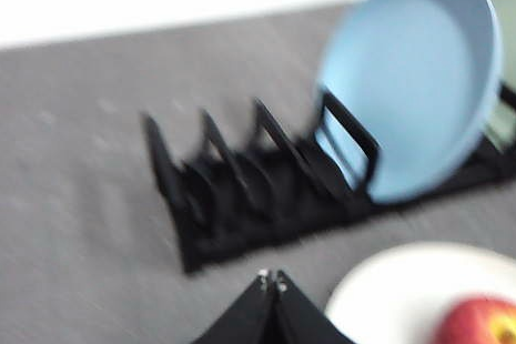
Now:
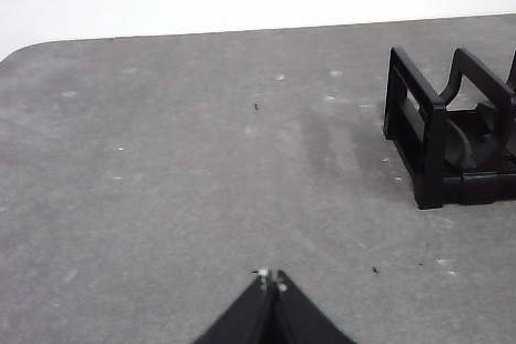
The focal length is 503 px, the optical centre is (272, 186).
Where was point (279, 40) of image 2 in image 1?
[44, 60]
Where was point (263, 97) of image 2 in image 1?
[30, 149]
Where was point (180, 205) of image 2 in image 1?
out of view
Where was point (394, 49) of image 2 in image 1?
[150, 116]
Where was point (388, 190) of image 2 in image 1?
[158, 260]
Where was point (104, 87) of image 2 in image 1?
out of view
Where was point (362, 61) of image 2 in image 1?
[134, 87]
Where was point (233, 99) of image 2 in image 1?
out of view
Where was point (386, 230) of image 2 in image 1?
[155, 310]
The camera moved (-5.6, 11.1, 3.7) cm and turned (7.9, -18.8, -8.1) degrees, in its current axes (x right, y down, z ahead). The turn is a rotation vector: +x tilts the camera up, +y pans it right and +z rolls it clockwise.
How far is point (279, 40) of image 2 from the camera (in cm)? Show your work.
Match in image 1: (44, 60)
Lens distortion: small
With the camera's turn undone = (44, 60) rotated by (-7.9, 18.8, 8.1) degrees = (239, 123)
Parallax in y = 123 - 40 = 83 px
Pixels from centre = 123 - 186 = -63 px
Depth = (focal length × move down - pixels from centre × move ahead) / parallax = (503 × 11.1 - (-63) × 3.7) / 83 = (5583.3 - (-233.1)) / 83 = 5816.4 / 83 = 70.1 cm
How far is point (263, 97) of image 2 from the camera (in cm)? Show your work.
Match in image 1: (30, 149)
Lens distortion: small
With the camera's turn undone = (30, 149) rotated by (-7.9, 18.8, 8.1) degrees = (213, 200)
Parallax in y = 200 - 97 = 103 px
Pixels from centre = 200 - 186 = 14 px
Depth = (focal length × move down - pixels from centre × move ahead) / parallax = (503 × 11.1 - 14 × 3.7) / 103 = (5583.3 - 51.8) / 103 = 5531.5 / 103 = 53.7 cm
